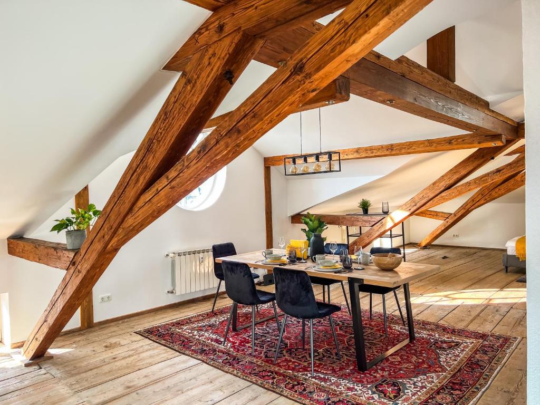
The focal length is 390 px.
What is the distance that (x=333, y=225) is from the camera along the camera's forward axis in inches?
316

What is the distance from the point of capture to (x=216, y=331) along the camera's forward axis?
405 centimetres

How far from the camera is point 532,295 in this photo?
1.13m

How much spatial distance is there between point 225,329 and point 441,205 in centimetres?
771

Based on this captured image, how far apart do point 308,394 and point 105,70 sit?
2405 millimetres

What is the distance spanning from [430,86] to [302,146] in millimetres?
2661

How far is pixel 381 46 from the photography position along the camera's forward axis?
2684 millimetres

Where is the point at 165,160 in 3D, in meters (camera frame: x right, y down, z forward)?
(-0.61, -0.25, 2.31)

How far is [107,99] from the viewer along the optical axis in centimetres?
220

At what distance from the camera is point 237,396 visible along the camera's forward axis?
2.75 meters

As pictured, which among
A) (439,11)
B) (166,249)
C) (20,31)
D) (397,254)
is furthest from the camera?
(166,249)

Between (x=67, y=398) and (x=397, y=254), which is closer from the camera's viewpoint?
(x=67, y=398)

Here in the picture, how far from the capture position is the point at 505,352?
3344 millimetres

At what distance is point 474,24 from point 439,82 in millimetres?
752

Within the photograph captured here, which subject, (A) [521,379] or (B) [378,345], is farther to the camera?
(B) [378,345]

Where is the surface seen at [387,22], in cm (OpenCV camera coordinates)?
(39, -60, 131)

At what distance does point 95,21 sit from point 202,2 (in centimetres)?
46

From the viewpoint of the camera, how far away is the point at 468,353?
3332 mm

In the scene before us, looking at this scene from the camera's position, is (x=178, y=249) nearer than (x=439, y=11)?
No

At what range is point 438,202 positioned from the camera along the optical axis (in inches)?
250

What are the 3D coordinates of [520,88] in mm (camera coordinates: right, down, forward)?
(2582, -1170, 4051)

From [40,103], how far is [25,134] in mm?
297

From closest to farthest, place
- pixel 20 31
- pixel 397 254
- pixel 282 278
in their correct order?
pixel 20 31 → pixel 282 278 → pixel 397 254
